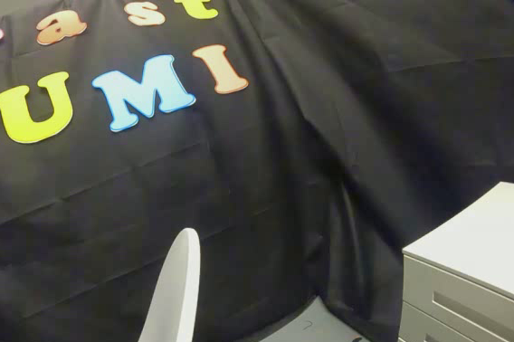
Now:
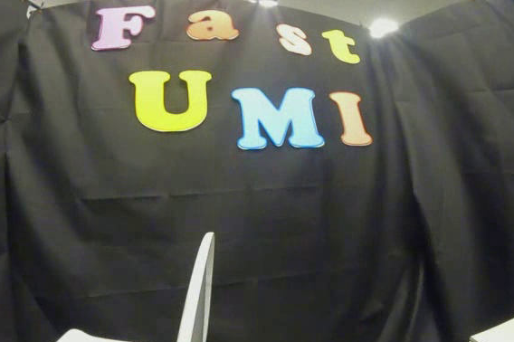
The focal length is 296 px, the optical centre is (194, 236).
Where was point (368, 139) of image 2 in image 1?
[244, 82]
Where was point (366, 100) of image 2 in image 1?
[233, 47]
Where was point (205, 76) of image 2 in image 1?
[63, 76]
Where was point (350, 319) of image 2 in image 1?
[293, 263]
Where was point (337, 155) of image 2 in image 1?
[214, 106]
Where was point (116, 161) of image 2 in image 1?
[1, 183]
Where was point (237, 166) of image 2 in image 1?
[116, 150]
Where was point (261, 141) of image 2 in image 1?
[133, 118]
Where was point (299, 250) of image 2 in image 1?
[208, 210]
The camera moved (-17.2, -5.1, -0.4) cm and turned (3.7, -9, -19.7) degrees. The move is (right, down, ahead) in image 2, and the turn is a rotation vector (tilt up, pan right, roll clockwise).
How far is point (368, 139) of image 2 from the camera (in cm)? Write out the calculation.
Same point in image 1: (244, 82)
Lens distortion: too large to triangulate
Depth by eye ≈ 116.0 cm
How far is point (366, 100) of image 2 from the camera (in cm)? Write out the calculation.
Same point in image 1: (233, 47)
Lens distortion: too large to triangulate
Depth by eye ≈ 115.6 cm
